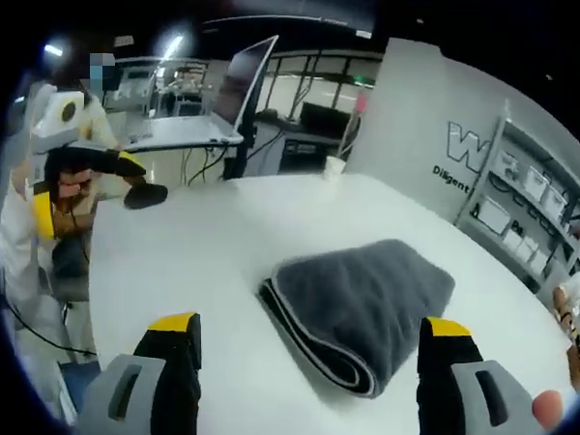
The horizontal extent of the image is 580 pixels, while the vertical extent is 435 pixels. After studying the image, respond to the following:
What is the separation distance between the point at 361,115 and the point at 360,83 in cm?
112.2

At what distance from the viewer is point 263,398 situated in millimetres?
133

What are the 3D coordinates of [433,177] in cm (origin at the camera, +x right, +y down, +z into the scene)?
(178.5, -52.8, 207.3)

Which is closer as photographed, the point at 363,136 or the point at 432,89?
the point at 432,89

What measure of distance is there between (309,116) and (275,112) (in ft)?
3.692

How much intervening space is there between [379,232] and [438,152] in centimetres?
233.7

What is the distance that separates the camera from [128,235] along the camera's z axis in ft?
0.850

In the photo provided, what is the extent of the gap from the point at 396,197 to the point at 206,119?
81.8cm

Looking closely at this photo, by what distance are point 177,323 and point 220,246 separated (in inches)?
8.94

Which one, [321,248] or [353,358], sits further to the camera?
[321,248]

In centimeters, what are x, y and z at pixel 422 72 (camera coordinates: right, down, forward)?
(167.2, -192.7, 173.1)

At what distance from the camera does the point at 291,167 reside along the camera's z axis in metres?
2.355

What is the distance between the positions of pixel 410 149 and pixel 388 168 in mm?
422

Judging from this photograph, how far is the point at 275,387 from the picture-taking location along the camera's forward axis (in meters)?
0.147

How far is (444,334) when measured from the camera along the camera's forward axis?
0.069 metres

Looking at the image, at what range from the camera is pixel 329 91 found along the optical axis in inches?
129.99

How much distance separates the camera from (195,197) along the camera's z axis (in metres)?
0.413

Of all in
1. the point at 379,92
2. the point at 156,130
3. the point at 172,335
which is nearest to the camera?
the point at 172,335

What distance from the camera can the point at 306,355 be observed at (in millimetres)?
172

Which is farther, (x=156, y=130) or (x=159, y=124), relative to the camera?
(x=159, y=124)

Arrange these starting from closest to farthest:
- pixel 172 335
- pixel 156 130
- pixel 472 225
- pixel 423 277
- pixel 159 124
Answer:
pixel 172 335 < pixel 423 277 < pixel 156 130 < pixel 159 124 < pixel 472 225

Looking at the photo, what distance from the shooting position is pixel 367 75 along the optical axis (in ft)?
8.803

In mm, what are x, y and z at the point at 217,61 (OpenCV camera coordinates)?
(-1981, -4135, 3992)
